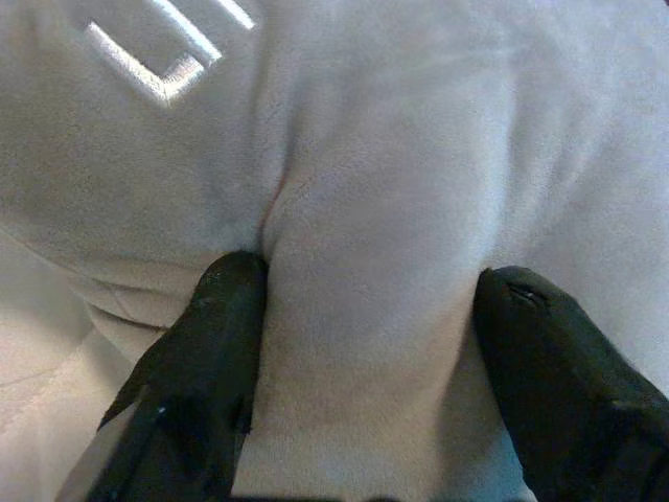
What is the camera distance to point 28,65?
0.084m

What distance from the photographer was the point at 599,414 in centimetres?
6.0

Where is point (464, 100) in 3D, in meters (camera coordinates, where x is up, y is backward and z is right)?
(0.035, -0.096, 0.029)

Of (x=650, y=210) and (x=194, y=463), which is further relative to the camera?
(x=650, y=210)

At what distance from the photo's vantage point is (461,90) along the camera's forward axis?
96mm

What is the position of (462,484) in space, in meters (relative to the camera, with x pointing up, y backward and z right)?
(-0.046, -0.083, 0.025)

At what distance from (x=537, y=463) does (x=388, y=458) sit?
28mm

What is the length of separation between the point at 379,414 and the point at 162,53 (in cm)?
8.6

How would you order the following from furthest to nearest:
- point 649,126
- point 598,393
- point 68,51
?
1. point 649,126
2. point 68,51
3. point 598,393

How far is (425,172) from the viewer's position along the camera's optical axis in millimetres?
90

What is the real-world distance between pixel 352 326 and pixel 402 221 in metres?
0.024

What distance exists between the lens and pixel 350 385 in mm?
85

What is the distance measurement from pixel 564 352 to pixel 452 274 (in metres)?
0.027

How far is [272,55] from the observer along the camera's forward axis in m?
0.092

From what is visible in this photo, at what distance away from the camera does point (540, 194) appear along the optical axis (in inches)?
4.00

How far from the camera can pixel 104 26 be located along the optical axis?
84 mm

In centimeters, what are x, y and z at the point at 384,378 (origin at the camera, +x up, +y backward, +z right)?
(-2.5, -8.5, 0.9)

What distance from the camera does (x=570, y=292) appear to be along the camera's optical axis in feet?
0.337

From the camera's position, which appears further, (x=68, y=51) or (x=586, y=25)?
(x=586, y=25)

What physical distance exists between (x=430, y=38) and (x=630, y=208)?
0.063m

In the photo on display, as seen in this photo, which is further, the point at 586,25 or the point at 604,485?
the point at 586,25

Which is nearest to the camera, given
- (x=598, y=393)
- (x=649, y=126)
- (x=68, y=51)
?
(x=598, y=393)
